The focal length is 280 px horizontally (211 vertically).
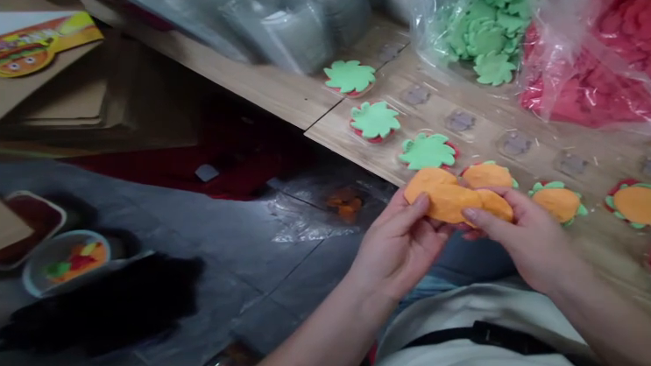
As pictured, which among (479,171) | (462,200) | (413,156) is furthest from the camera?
(413,156)

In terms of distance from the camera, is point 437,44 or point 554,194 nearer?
point 554,194

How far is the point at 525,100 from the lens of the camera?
0.301 meters

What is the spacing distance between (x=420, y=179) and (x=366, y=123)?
0.443ft

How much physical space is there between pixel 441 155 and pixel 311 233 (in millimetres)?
899

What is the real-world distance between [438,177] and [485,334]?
0.217 meters

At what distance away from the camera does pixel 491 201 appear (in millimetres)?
245

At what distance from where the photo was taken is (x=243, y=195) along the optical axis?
1.185m

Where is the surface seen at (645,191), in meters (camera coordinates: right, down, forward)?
(0.373, 0.023, 0.239)

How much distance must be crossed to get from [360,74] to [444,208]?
26.7 centimetres

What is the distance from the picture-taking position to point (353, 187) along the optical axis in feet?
3.338

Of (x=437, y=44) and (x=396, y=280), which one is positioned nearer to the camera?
(x=396, y=280)

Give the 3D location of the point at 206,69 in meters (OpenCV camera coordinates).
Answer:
(-0.177, -0.234, 0.469)

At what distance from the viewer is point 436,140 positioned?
32.4cm

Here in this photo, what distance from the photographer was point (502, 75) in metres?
0.328

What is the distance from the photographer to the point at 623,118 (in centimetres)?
25.9

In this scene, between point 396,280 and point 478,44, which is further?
point 478,44

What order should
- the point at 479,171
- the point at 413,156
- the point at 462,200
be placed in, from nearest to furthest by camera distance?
the point at 462,200, the point at 479,171, the point at 413,156

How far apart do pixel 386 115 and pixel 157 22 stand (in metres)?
0.460

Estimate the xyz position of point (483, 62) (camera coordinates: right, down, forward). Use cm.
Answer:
(22.0, -22.9, 32.4)

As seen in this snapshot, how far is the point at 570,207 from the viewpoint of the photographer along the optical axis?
0.859 ft

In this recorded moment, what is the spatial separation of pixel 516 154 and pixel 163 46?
58.9cm

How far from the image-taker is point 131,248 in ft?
4.571
